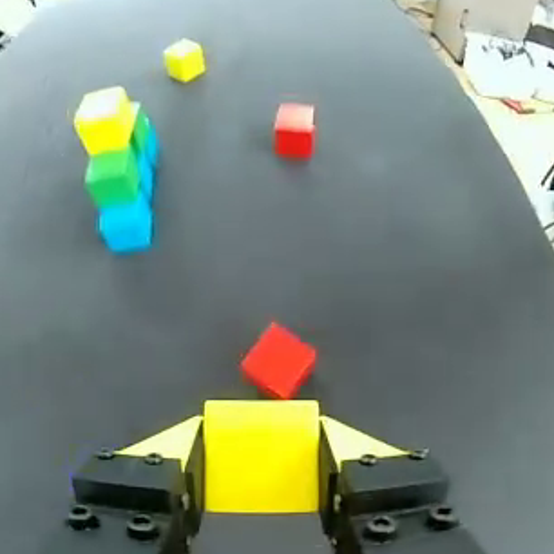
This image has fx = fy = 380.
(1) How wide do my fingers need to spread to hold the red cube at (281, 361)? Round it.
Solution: 3 cm
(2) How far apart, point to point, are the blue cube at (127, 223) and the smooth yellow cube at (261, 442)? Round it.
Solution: 19 cm
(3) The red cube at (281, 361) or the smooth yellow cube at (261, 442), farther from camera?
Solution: The red cube
